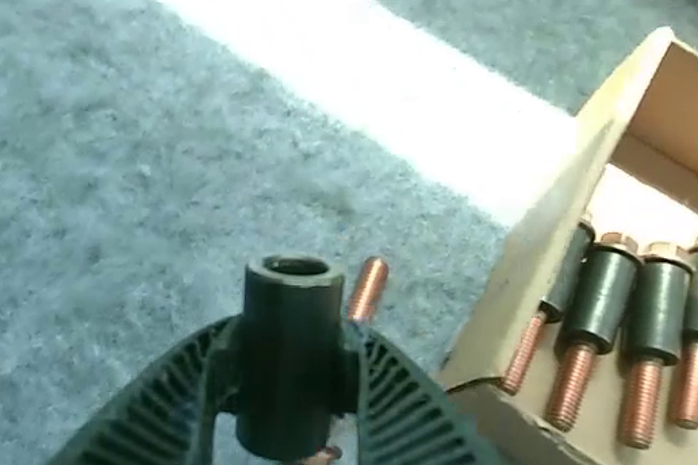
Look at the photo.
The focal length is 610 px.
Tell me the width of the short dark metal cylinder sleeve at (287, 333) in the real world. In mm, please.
19 millimetres
